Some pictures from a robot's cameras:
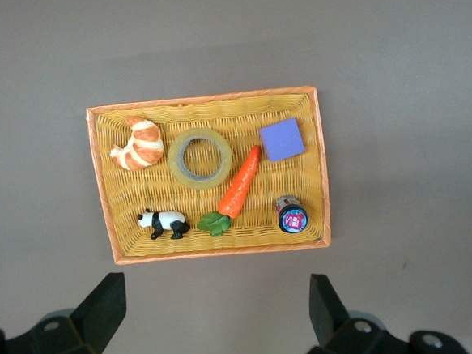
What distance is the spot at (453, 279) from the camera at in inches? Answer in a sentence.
The spot at (453, 279) lies at roughly 25.0 in from the camera.

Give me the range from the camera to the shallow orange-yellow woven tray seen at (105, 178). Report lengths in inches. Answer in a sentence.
The shallow orange-yellow woven tray seen at (105, 178) is at a depth of 22.0 in.

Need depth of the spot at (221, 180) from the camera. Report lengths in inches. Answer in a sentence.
From where the picture was taken, the spot at (221, 180) is about 22.0 in away.

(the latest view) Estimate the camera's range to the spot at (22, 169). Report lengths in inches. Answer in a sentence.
The spot at (22, 169) appears at a camera distance of 24.1 in.

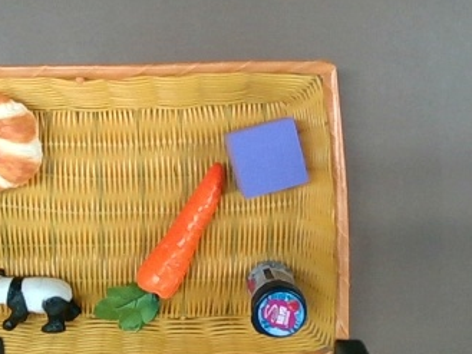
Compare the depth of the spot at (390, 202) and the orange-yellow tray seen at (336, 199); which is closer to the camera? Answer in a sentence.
Of the spot at (390, 202) and the orange-yellow tray seen at (336, 199), the one in front from the camera's view is the orange-yellow tray seen at (336, 199).

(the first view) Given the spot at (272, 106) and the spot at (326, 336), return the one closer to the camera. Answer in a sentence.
Comparing how far the spot at (272, 106) and the spot at (326, 336) are from the camera, the nearer is the spot at (326, 336).

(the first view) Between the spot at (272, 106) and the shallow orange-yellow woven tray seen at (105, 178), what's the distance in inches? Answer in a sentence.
The 3D distance between the spot at (272, 106) and the shallow orange-yellow woven tray seen at (105, 178) comes to 12.9 in.

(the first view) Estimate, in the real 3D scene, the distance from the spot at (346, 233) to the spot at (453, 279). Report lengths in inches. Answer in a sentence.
The spot at (346, 233) and the spot at (453, 279) sit about 9.6 in from each other.

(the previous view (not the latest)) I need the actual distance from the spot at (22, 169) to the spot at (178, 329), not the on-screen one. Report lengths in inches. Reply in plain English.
Straight-line distance, the spot at (22, 169) to the spot at (178, 329): 17.8 in.

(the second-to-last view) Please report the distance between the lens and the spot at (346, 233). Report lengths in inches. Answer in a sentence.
The estimated depth of the spot at (346, 233) from the camera is 24.6 in.

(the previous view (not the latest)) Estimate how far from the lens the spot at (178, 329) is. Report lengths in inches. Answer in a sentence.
The spot at (178, 329) has a depth from the camera of 25.9 in.

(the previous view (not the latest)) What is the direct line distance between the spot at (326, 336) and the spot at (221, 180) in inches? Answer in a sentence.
Going straight from the spot at (326, 336) to the spot at (221, 180) covers 17.6 in.

